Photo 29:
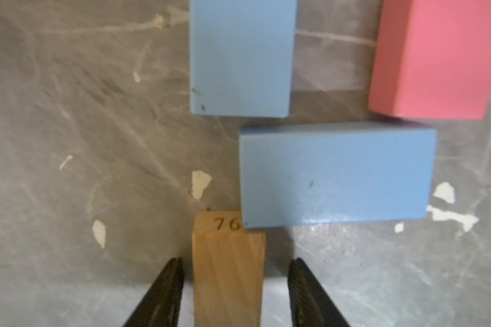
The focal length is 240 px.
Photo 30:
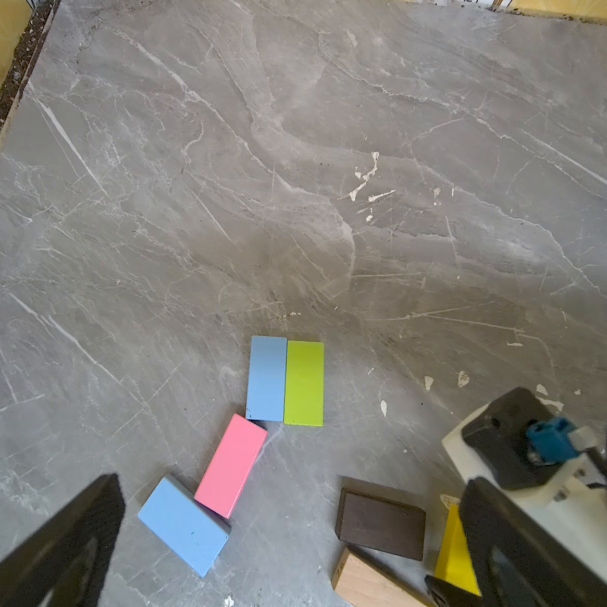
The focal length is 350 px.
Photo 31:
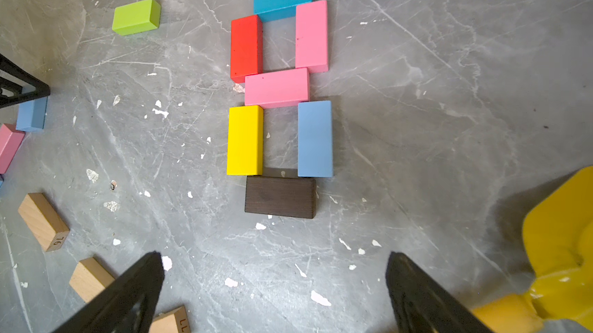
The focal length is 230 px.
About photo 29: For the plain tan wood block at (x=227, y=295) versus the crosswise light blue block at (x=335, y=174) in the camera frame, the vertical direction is down.
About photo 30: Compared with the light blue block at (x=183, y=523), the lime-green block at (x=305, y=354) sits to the right in the photo.
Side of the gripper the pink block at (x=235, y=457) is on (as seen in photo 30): left
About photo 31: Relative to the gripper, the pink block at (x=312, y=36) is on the right.
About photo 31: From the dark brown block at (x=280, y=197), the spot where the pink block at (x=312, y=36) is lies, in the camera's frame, 2.9 centimetres right, 13.1 centimetres up and 1.7 centimetres forward.
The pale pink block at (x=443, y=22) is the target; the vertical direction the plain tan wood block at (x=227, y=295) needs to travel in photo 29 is up.
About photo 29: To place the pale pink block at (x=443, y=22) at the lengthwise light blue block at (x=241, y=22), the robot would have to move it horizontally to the left in the image.
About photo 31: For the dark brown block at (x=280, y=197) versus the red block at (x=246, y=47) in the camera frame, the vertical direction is down.
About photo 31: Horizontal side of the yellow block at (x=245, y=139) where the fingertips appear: right
